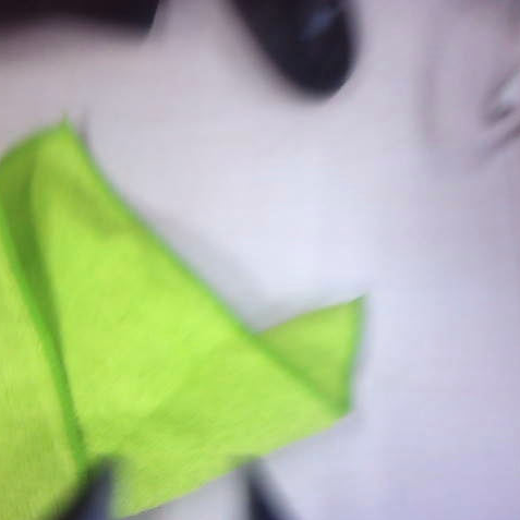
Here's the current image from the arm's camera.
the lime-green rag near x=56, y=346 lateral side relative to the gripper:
left
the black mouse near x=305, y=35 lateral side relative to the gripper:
right
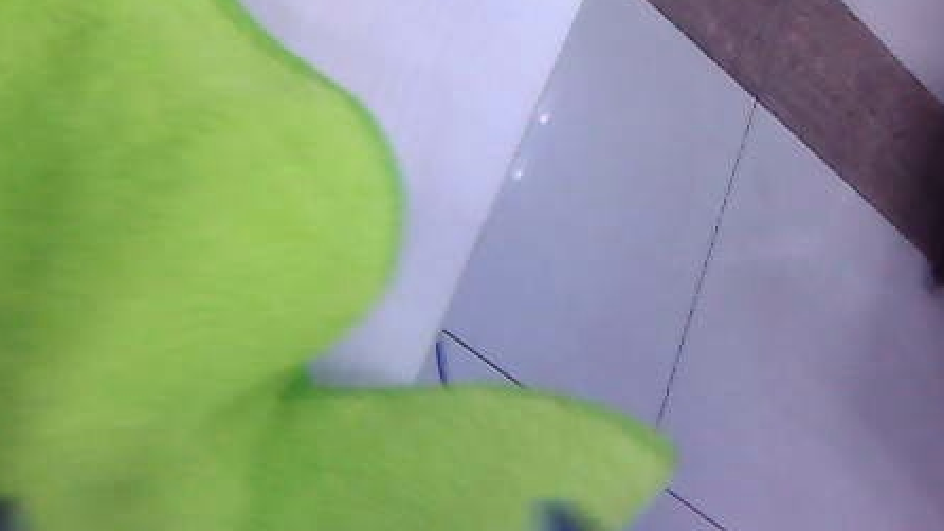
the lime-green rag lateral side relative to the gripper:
left
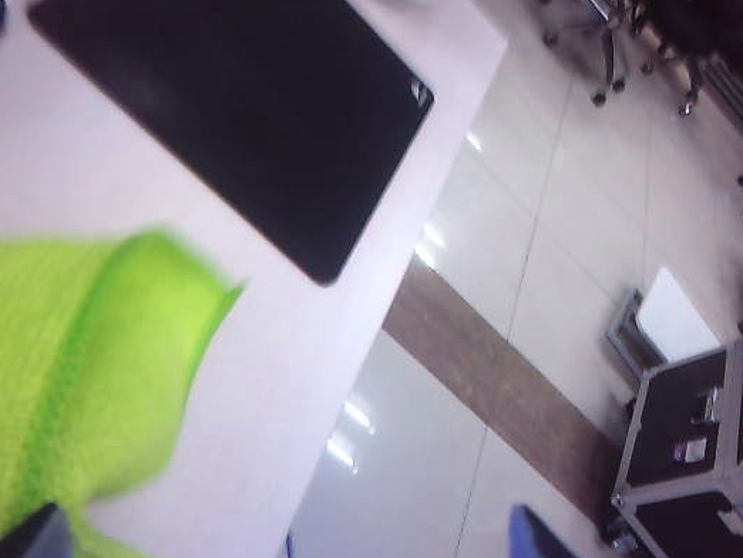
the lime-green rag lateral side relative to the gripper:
left
